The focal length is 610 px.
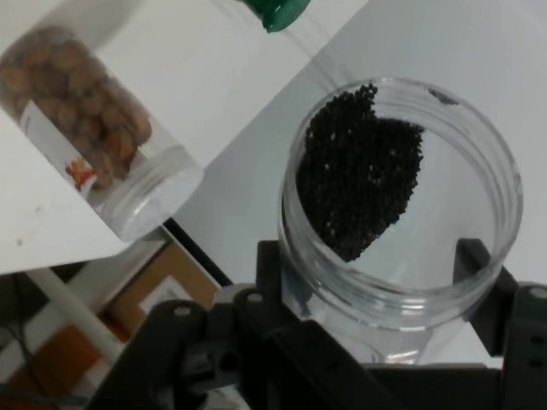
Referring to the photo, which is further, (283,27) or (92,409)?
(283,27)

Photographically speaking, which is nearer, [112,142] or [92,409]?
[92,409]

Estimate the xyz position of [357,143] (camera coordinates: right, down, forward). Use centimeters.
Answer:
(2.5, -1.8, 17.9)

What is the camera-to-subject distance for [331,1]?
2.239 ft

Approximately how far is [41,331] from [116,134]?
1002 mm

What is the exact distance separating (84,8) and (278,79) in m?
0.41

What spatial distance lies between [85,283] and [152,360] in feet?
3.83

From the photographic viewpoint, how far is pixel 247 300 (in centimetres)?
14.2

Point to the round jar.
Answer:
[404, 206]

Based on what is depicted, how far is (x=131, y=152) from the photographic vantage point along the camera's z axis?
1.107 feet

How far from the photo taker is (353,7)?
0.76 metres

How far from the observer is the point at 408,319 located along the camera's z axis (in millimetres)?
160

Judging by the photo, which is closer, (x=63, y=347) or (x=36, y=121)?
(x=36, y=121)

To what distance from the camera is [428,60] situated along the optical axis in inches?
41.65

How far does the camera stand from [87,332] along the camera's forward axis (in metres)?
1.17

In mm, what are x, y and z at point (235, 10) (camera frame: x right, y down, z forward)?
(-32, -165, 515)

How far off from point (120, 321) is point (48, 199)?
2.973 feet

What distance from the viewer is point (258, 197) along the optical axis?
1131mm
